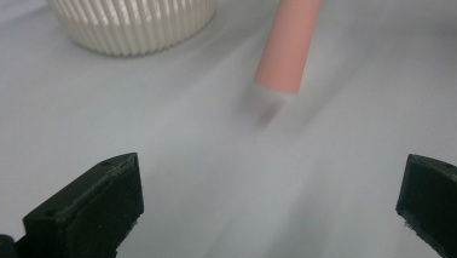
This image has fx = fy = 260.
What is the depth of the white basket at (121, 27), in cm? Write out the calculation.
True span: about 11.2 cm
Edges: (65, 27), (202, 27)
Span in the image = 202 - 65 = 137 px
Distance from the camera = focal length * true span / span in the image = 260 * 11.2 / 137 = 21.3 cm
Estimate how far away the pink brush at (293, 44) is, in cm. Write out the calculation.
True span: about 2.5 cm
Edges: (268, 38), (308, 48)
Span in the image = sqrt((308 - 268)^2 + (48 - 38)^2) = 41 px
Distance from the camera = focal length * true span / span in the image = 260 * 2.5 / 41 = 15.9 cm
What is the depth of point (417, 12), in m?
0.308
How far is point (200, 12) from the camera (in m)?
0.234
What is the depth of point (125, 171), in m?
0.079
